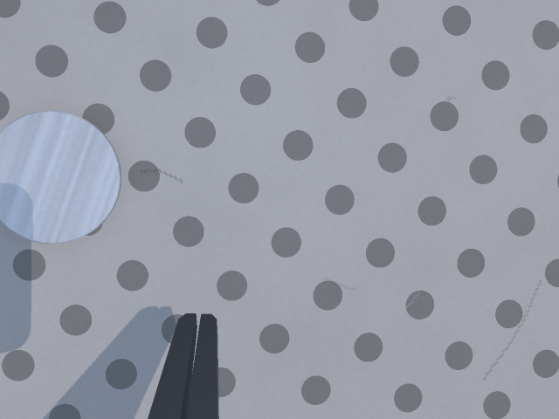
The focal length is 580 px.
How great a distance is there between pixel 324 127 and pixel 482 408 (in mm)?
67

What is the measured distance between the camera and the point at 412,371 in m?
0.120

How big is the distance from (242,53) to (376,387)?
0.072 meters

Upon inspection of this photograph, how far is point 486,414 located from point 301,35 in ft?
0.286

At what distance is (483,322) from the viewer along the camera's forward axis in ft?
0.399

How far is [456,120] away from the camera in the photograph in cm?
11.9

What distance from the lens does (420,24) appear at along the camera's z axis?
0.117m

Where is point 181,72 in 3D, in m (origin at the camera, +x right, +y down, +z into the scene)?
(-0.019, -0.027, 0.111)

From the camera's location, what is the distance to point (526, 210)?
0.399ft

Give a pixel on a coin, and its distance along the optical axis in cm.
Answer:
(51, 176), 10.7 cm

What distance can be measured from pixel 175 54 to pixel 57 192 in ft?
0.113

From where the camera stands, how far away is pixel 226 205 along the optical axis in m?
0.113

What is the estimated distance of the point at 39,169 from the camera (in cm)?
10.6

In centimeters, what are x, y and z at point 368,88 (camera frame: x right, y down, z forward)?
(1.8, -2.4, 11.6)

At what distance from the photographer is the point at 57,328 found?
11.0cm
